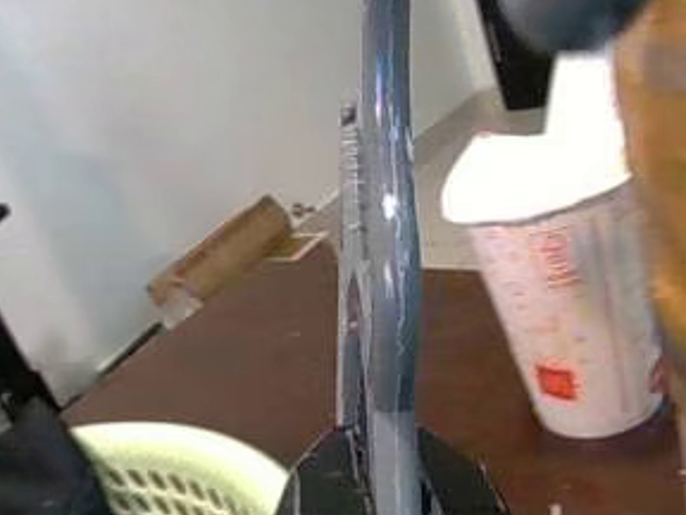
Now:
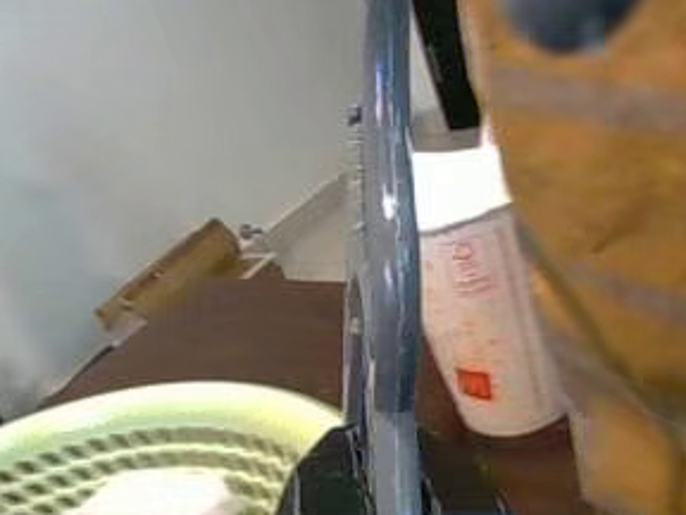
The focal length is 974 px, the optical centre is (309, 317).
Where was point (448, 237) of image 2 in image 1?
[538, 227]
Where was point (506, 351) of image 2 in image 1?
[594, 349]
